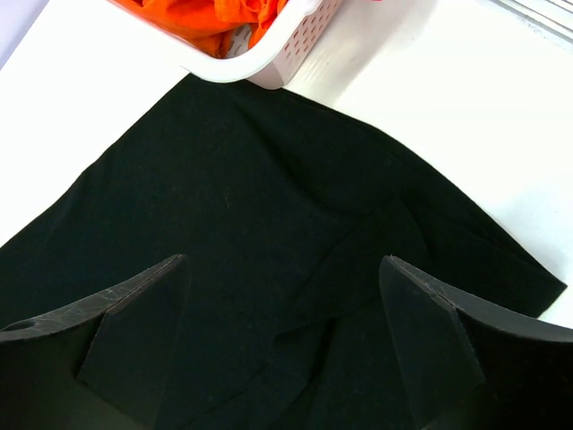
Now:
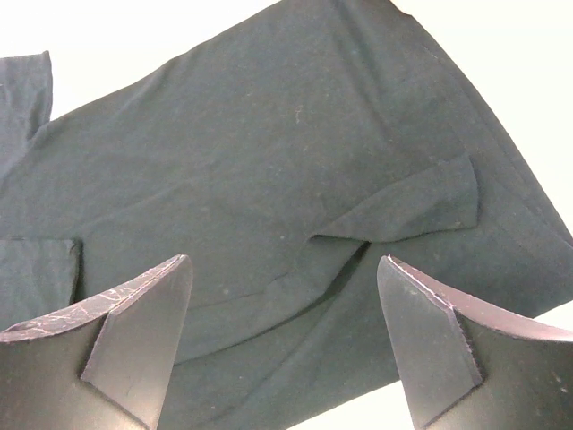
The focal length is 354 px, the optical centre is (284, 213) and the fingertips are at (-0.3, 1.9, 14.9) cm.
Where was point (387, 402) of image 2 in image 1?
out of view
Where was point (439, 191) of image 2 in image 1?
[384, 240]
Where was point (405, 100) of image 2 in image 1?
[319, 163]
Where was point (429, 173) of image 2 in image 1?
[368, 224]
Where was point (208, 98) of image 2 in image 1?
[134, 202]
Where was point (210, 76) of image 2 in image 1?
[130, 178]
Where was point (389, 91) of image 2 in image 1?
[301, 158]
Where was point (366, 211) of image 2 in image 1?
[322, 280]
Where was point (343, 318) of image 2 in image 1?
[332, 398]
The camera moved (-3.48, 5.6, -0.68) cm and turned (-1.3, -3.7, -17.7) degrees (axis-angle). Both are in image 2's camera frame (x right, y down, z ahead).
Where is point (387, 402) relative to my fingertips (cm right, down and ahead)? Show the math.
In image 1: out of view, so can't triangulate
Depth ~ 25.5 cm
Right of the camera ~ 7.5 cm
Down from the camera ~ 13.8 cm
Offset = (right, down, depth) - fingertips = (7.5, 13.8, 25.5) - (-0.3, 1.9, 14.9) = (7.8, 11.9, 10.6) cm
If I closed now, would that point be between the fingertips? no
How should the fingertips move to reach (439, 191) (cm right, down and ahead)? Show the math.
In image 1: (384, 240)
Lens distortion: small
Corrected for the turn = (384, 240) rotated by (1.3, 3.7, 17.7) degrees = (396, 266)
Shift in y = 266 - 191 = 75 px
Pixels from centre = 266 - 213 = 53 px
Depth = (focal length * move down - pixels from centre * move ahead) / shift = (354 * 5.6 - 53 * (-0.68)) / 75 = (1982.4 - (-36.04)) / 75 = 2018.44 / 75 = 26.9 cm
Right of the camera = (x - centre x) * depth / focal length = (439 - 284) * 26.9 / 354 = 11.8 cm
Down from the camera = (y - centre y) * depth / focal length = (191 - 213) * 26.9 / 354 = -1.7 cm
Offset = (right, down, depth) - fingertips = (11.8, -1.7, 26.9) - (-0.3, 1.9, 14.9) = (12.1, -3.6, 12.0) cm
If I closed now, would that point be between the fingertips? no
